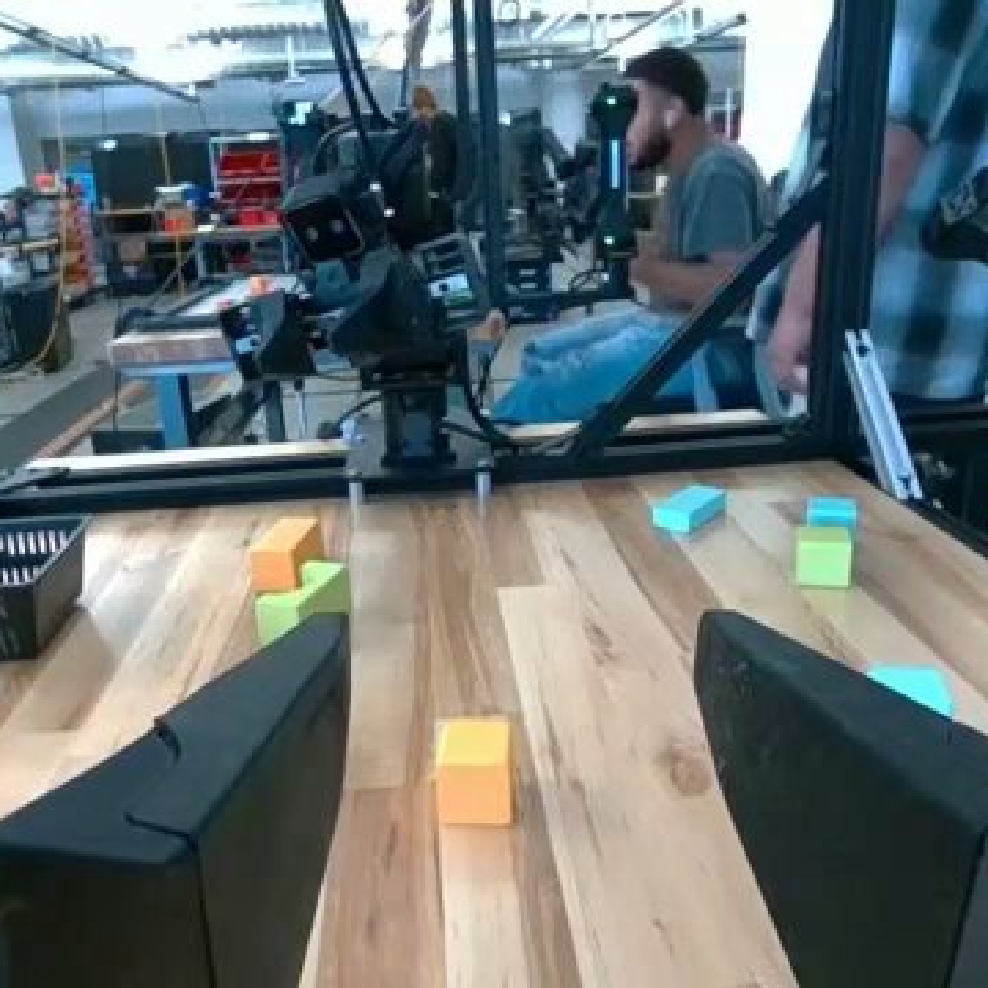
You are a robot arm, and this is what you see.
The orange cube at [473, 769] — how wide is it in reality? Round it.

about 3 centimeters

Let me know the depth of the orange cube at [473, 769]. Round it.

about 36 centimeters

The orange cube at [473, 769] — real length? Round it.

about 4 centimeters

